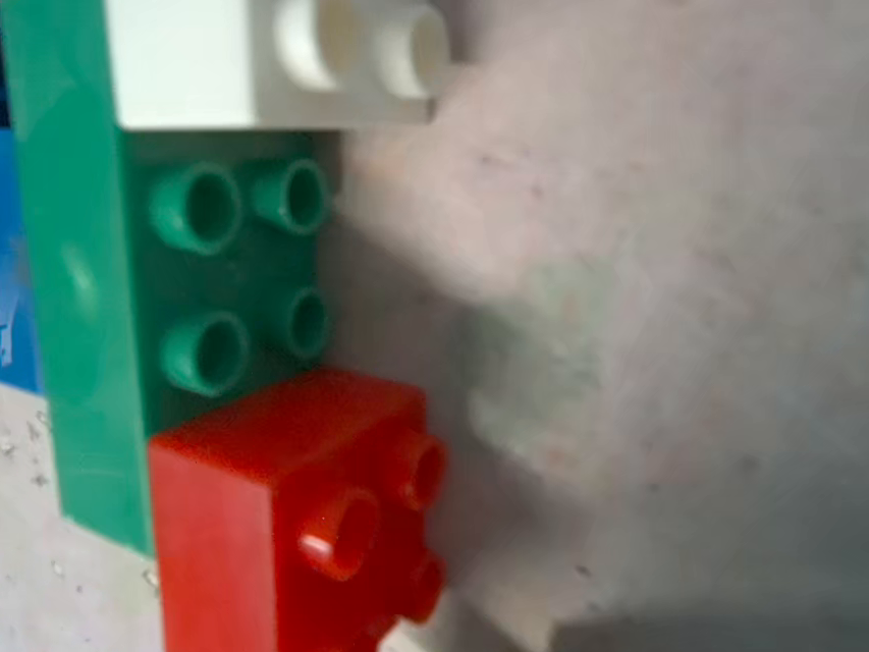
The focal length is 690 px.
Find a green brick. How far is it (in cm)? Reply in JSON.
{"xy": [169, 222], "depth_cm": 7.6}
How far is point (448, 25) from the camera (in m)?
0.086
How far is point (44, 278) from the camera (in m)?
0.083
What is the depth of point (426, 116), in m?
0.089
